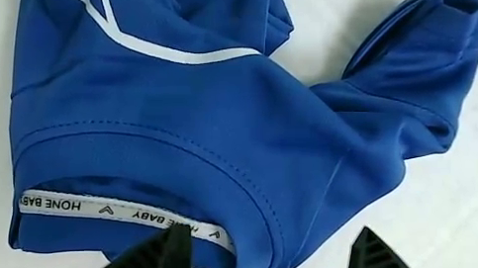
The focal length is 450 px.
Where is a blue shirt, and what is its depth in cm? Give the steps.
Pixel: (191, 117)
Edges: (13, 73), (451, 141)
Span in pixels = sqrt((451 - 13)^2 + (141 - 73)^2) = 443 px
Real span: about 17.9 cm
Distance from the camera = focal length * real span / span in pixels = 450 * 17.9 / 443 = 18.2 cm
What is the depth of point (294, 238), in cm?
18.7
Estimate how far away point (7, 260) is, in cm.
23.2
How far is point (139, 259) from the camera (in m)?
0.12
